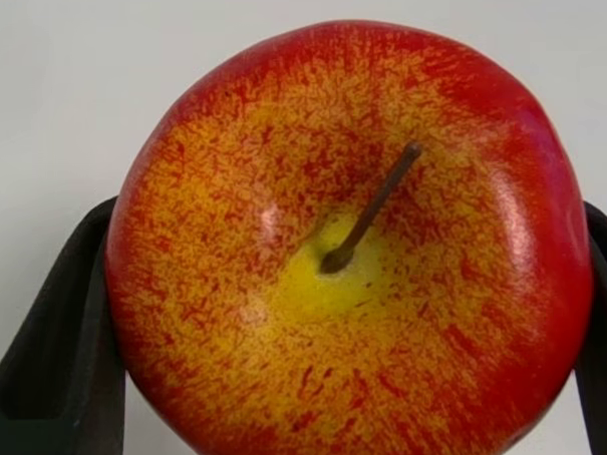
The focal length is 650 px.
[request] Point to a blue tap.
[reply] not found
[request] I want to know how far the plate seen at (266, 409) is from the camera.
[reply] plate not found
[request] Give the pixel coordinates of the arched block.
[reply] not in the image
[request] Find the apple. Give the pixel, then the depth in centimetres.
[reply] (349, 266), 8.8 cm
